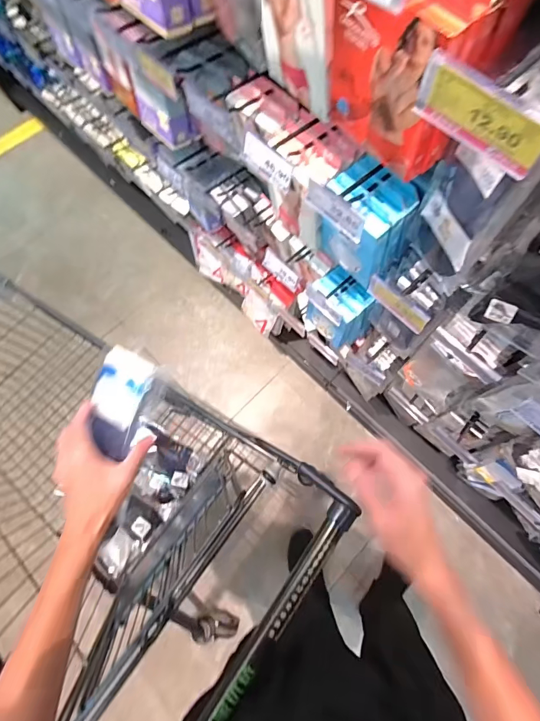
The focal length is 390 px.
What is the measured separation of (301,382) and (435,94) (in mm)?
1210

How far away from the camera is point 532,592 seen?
1242mm

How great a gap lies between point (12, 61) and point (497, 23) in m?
2.082

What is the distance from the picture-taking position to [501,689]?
327 mm

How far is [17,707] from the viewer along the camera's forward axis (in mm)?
396

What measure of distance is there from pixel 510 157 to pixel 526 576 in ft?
4.471

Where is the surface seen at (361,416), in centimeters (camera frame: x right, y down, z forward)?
(31.1, 17.4, 130.6)

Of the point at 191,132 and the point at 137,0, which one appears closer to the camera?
the point at 137,0

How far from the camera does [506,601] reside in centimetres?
124.4

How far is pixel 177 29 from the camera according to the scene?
0.518 metres

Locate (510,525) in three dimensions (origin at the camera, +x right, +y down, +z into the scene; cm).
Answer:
(70.9, 47.3, 114.8)

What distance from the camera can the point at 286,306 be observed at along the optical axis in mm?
1114

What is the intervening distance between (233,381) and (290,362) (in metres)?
0.228

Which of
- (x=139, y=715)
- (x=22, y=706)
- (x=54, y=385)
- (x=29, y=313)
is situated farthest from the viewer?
(x=139, y=715)

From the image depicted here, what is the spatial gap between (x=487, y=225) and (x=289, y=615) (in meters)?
0.476

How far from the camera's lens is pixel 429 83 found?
0.835 ft

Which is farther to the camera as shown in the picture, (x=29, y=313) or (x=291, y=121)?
(x=29, y=313)

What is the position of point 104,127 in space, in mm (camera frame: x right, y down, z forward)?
(-629, -901, 1458)

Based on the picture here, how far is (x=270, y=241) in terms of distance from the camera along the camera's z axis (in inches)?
38.92

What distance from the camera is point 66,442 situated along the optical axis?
0.521 m

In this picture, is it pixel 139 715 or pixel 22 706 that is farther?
pixel 139 715

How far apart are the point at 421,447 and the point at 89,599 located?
36.67 inches

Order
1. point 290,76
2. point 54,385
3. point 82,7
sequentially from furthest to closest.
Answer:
point 54,385
point 82,7
point 290,76
